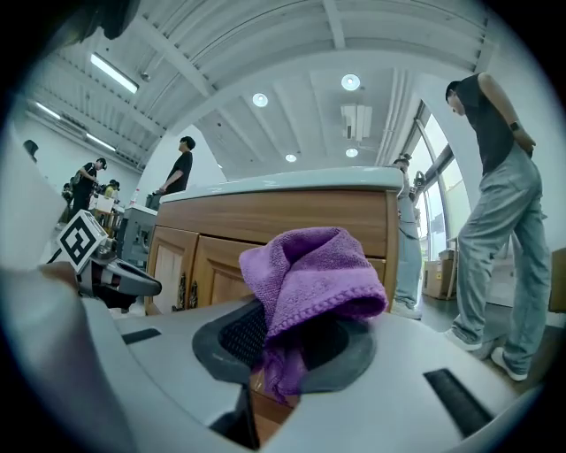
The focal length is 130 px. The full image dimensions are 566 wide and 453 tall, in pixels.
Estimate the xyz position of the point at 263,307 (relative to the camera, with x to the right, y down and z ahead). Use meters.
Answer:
(-0.015, 0.053, 0.081)

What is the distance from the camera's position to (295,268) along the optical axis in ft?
0.302

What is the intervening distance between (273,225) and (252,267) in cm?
7.5

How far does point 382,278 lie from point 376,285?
63 millimetres

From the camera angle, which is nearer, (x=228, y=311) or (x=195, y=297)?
(x=228, y=311)

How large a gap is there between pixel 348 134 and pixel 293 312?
5825mm

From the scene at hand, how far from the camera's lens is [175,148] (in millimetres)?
2421

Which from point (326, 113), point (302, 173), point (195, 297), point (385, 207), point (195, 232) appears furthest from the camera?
point (326, 113)

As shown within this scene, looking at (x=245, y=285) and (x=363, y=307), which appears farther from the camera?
(x=245, y=285)

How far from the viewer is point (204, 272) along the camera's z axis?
0.190m

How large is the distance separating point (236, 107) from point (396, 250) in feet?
16.167

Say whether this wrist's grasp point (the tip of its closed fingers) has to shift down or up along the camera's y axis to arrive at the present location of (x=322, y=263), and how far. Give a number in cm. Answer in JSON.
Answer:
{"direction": "up", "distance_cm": 2.9}

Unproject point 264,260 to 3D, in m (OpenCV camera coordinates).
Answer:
(-0.015, 0.024, 0.097)

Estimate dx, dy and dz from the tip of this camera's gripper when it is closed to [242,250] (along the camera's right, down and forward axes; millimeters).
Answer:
(-50, -24, 65)

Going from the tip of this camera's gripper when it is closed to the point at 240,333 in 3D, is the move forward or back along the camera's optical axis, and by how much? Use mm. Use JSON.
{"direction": "back", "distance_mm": 46}

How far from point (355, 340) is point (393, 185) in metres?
0.145

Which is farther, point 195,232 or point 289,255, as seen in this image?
point 195,232

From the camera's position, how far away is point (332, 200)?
0.143 metres

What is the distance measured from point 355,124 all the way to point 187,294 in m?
5.619

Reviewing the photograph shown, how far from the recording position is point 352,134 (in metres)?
4.006

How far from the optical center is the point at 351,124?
142.51 inches

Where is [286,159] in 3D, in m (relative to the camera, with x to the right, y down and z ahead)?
(0.023, -3.231, 5.833)

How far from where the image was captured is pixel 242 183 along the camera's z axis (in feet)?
0.652

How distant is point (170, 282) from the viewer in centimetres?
23.4

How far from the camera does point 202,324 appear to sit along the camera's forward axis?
2.08 inches

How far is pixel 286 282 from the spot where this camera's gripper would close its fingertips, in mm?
30

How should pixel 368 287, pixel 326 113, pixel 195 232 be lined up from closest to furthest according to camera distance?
pixel 368 287
pixel 195 232
pixel 326 113
